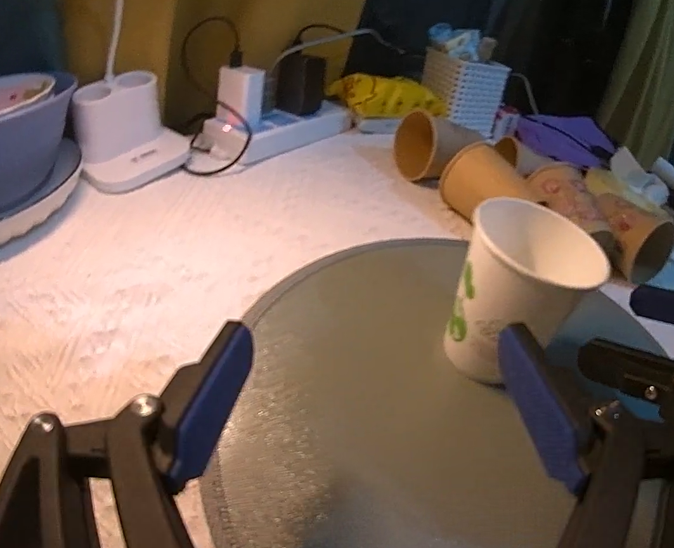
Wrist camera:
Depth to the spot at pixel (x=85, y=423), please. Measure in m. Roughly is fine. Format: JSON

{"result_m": 0.08}

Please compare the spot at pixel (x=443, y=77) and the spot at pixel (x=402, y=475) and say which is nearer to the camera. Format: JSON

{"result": "spot at pixel (x=402, y=475)"}

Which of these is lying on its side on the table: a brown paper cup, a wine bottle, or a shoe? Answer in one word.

Cup

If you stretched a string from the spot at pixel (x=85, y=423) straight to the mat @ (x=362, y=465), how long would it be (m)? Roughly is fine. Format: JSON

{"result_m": 0.12}

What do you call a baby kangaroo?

A joey

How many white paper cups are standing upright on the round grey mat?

Just one

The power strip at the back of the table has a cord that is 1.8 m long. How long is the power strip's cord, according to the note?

The power strip's cord is 1.8 m long.

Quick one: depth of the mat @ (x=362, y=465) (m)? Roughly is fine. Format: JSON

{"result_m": 0.16}

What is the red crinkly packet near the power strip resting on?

The packet is yellow, and it's on the table

